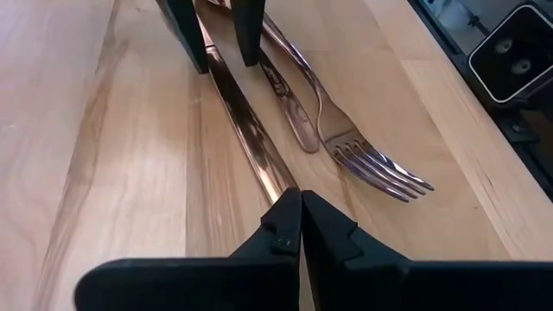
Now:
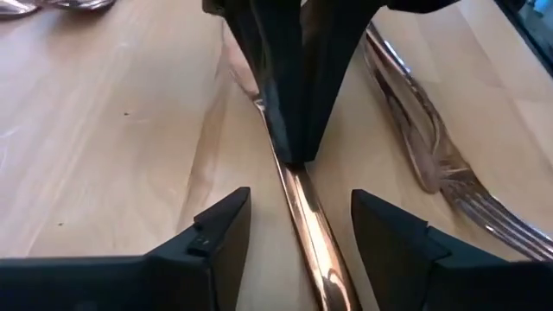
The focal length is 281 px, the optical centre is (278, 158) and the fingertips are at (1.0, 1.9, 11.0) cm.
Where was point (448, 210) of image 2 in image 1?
[335, 169]
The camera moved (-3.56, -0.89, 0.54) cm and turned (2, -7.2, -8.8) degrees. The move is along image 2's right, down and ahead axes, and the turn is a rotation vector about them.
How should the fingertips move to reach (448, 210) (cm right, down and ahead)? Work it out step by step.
In image 1: (335, 169)
Lens distortion: small
Without the rotation = (335, 169) rotated by (-2, 7.2, 8.8) degrees = (370, 191)
Parallax in x = 370 - 448 = -78 px
Pixels from centre = 370 - 278 = 92 px
Depth = (focal length * move right - pixels from centre * move ahead) / parallax = (281 * (-3.56) - 92 * 0.54) / (-78) = (-1000.36 - 49.68) / (-78) = -1050.04 / (-78) = 13.5 cm
Right of the camera = (x - centre x) * depth / focal length = (448 - 278) * 13.5 / 281 = 8.2 cm
Down from the camera = (y - centre y) * depth / focal length = (210 - 158) * 13.5 / 281 = 2.5 cm
From the fingertips = (right, down, depth) - fingertips = (8.2, 2.5, 13.5) - (1.0, 1.9, 11.0) = (7.2, 0.6, 2.5) cm
Would closing now pinch that exact spot? no
